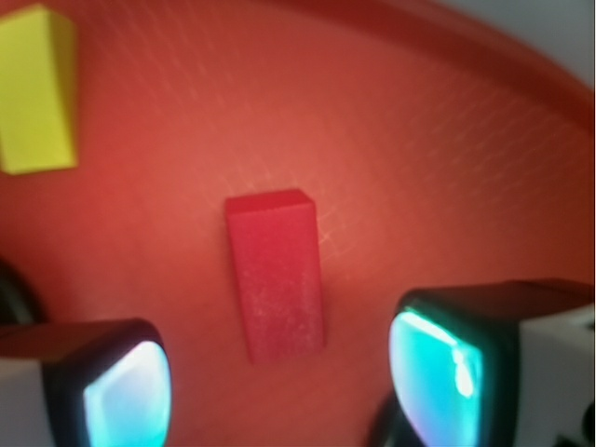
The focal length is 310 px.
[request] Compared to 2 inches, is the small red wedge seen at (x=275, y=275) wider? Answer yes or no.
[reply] no
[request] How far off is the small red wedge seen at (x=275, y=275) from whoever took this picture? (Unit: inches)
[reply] Somewhere near 4.3 inches.
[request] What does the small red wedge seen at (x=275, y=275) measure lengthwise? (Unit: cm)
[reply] My estimate is 6.3 centimetres.
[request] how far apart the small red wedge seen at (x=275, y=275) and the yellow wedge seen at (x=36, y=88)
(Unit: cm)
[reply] ~11.3 centimetres
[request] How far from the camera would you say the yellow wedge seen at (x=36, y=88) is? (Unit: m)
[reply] It's 0.106 metres away.
